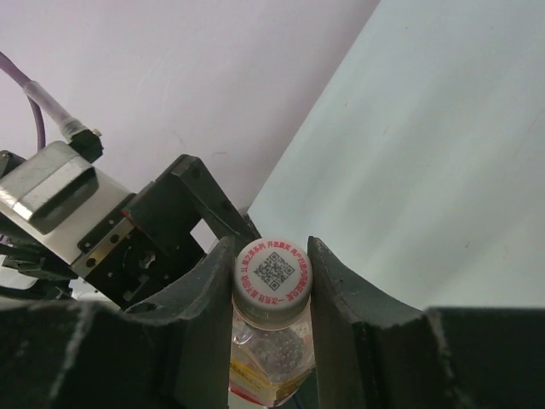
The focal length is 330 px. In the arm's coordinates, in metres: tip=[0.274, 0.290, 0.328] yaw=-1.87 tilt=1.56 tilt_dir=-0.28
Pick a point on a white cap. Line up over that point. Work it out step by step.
White cap: pixel (272, 273)
Where the gripper would land: (527, 356)
Offset right in the image: about 0.013 m (as if seen from straight overhead; perspective puts the point's pixel left of the landing spot)
Offset up in the image: about -0.022 m (as if seen from straight overhead; perspective puts the point's pixel above the landing spot)
Image right, in the arm's axes = (cos(yaw), sin(yaw)) = (cos(-1.87), sin(-1.87)) = (-0.295, -0.956)
Image up, in the arm's axes = (-sin(yaw), cos(yaw)) = (0.956, -0.295)
Move = offset right * image right + offset up * image up = 0.013 * (-0.295, -0.956) + (-0.022) * (0.956, -0.295) = (-0.025, -0.006) m
New position = tip + move = (0.274, 0.290) + (-0.025, -0.006) = (0.249, 0.284) m
Distance to move = sqrt((-0.025)^2 + (-0.006)^2) = 0.026 m
Already lined up (within 0.02 m)? 0.026 >= 0.02, so no
